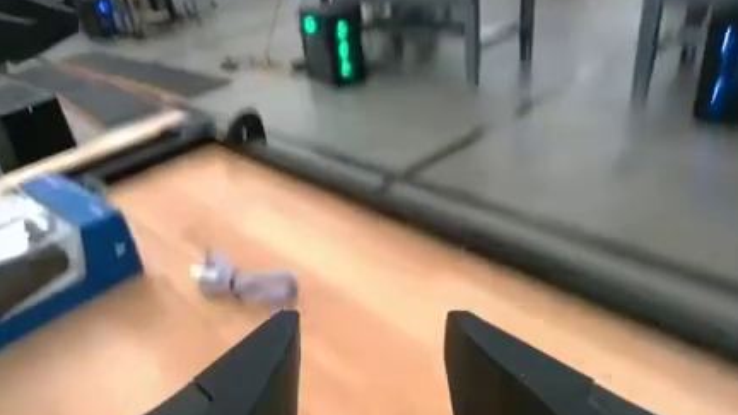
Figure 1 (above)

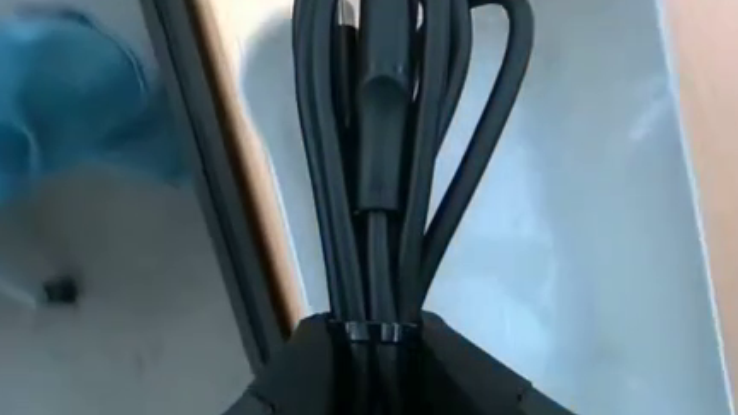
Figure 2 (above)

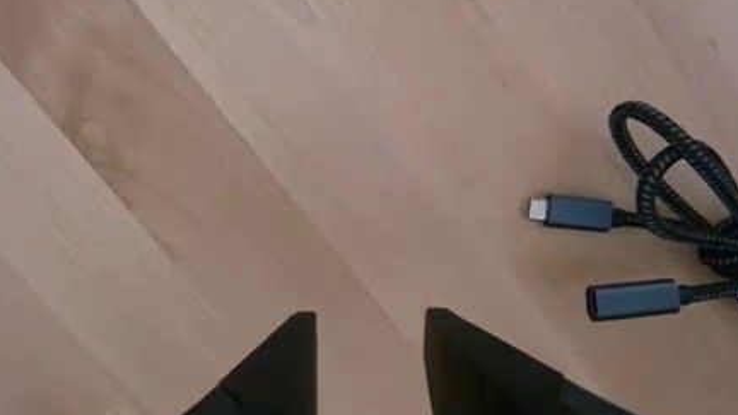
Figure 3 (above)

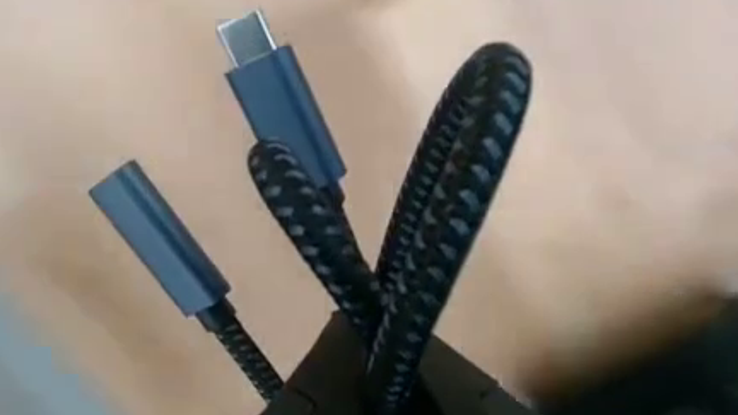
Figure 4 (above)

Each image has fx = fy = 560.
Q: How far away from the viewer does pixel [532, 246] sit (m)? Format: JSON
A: {"result_m": 0.23}
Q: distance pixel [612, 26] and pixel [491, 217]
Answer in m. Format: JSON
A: {"result_m": 0.08}
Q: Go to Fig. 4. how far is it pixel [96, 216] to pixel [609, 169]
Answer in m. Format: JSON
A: {"result_m": 0.20}
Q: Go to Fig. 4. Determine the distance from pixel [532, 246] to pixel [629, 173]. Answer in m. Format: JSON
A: {"result_m": 0.05}
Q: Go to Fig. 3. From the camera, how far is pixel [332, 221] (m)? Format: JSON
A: {"result_m": 0.20}
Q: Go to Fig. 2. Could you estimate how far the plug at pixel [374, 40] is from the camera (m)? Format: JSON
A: {"result_m": 0.10}
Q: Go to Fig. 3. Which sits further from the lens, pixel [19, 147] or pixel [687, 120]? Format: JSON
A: {"result": "pixel [687, 120]"}
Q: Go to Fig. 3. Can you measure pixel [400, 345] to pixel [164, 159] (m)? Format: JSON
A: {"result_m": 0.11}
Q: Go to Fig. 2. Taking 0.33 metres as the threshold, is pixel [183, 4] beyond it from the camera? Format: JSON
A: {"result": false}
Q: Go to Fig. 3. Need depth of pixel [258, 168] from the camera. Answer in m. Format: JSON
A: {"result_m": 0.20}
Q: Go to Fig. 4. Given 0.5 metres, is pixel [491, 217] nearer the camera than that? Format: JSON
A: {"result": true}
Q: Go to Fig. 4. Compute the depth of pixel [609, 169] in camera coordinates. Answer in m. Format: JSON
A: {"result_m": 0.22}
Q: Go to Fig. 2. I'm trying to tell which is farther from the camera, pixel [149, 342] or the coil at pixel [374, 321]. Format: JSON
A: {"result": "pixel [149, 342]"}
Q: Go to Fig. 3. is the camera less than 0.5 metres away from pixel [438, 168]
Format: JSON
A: {"result": true}
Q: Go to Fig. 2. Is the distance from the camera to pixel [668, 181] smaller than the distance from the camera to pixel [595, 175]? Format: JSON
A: {"result": true}
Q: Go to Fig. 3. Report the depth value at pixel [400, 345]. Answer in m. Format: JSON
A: {"result_m": 0.21}
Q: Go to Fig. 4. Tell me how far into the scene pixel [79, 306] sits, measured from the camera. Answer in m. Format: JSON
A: {"result_m": 0.22}
